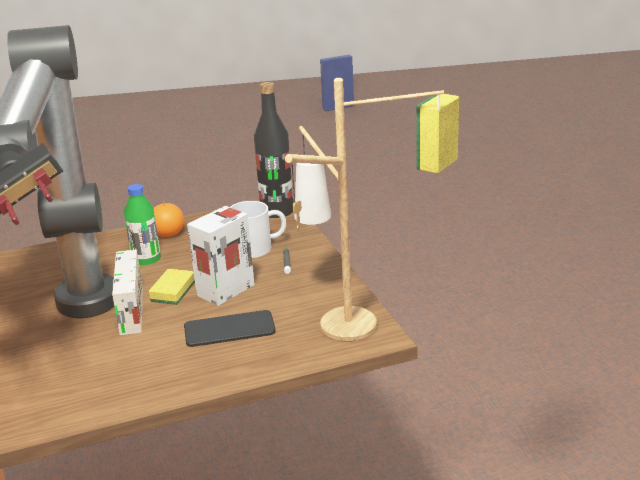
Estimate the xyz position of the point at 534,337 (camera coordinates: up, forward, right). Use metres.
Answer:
(-0.293, 2.738, 0.644)

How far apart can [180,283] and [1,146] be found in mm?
462

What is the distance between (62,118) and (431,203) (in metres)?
2.190

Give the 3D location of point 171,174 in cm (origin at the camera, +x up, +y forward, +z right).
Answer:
(28.6, 397.6, -64.8)

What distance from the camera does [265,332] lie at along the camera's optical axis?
1628mm

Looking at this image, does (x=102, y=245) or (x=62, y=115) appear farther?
(x=102, y=245)

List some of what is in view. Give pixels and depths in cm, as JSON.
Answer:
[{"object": "box", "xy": [221, 254], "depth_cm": 169.7}, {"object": "cup", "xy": [312, 193], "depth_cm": 162.2}]

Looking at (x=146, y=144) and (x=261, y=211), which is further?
(x=146, y=144)

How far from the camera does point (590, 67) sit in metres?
5.004

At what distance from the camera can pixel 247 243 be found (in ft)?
5.721

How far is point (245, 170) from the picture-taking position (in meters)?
3.974

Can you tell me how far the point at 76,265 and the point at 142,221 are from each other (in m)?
0.199

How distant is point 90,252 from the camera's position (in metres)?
1.692

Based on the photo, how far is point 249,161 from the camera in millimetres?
4062

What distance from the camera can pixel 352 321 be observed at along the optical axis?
5.363ft

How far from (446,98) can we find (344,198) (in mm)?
233

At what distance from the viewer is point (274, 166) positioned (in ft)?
6.542

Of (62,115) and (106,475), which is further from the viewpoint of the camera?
(106,475)
